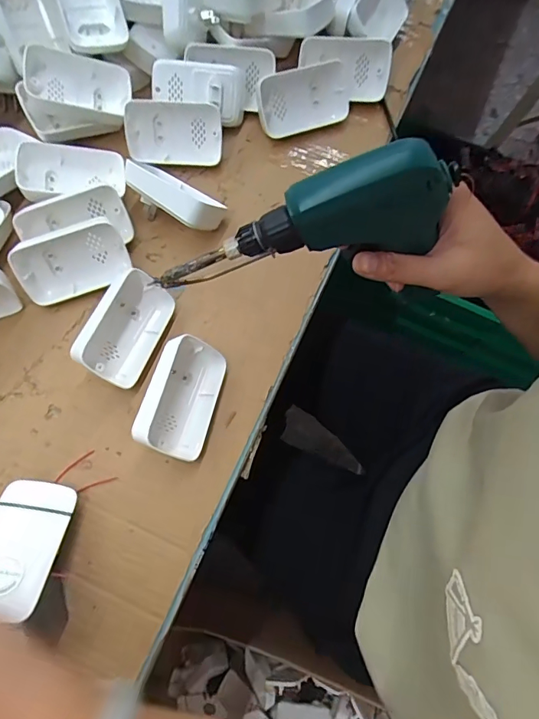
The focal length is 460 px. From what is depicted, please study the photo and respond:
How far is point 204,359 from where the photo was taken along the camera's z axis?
397 millimetres

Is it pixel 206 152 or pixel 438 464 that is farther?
pixel 206 152

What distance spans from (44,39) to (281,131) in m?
0.261

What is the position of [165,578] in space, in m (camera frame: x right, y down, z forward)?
(-0.081, 0.171, 0.359)

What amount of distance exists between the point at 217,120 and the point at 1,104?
0.252 meters

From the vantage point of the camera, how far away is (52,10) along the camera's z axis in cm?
45.3

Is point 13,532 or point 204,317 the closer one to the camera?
point 13,532

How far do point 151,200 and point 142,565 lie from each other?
317 millimetres

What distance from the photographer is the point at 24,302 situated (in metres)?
0.425

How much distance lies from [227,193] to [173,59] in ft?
0.464

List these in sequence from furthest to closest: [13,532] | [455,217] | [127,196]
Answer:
[127,196] → [13,532] → [455,217]

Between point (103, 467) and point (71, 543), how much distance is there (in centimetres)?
6.2

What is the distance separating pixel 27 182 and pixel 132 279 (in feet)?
0.518

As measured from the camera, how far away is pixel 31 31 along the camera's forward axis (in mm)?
467

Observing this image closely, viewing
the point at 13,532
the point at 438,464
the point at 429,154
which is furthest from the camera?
the point at 438,464

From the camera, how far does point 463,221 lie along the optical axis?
0.307 m

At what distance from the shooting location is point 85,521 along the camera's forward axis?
0.369 m

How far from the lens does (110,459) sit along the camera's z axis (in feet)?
1.270

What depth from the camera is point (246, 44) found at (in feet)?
1.564

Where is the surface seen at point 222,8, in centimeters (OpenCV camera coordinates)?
(-4.7, -35.0, 45.6)

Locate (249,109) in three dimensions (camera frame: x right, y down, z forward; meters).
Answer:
(-0.022, -0.270, 0.497)

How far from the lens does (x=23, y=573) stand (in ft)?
1.066
